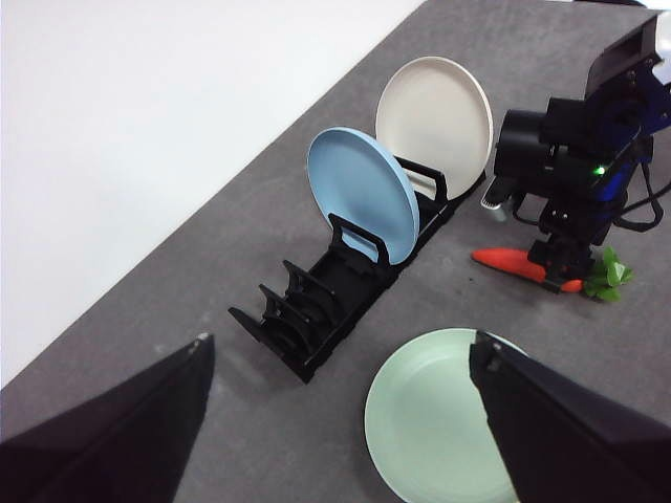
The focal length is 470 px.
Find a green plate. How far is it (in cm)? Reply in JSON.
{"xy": [446, 420], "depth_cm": 53.0}
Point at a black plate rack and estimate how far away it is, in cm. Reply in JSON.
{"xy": [316, 315], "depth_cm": 64.7}
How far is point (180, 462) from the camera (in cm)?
10.9
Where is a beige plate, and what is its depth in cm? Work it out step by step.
Location: (435, 110)
Endpoints: (409, 160), (474, 78)
Size in pixels = sqrt((474 - 409)**2 + (160 - 78)**2) = 105 px
True size ~ 15.0 cm
Depth = focal length * true size / size in pixels = 470 * 15.0 / 105 = 67.1 cm
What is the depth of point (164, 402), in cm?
10.0
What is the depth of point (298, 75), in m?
0.97
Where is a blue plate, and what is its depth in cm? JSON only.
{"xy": [362, 193], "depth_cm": 66.0}
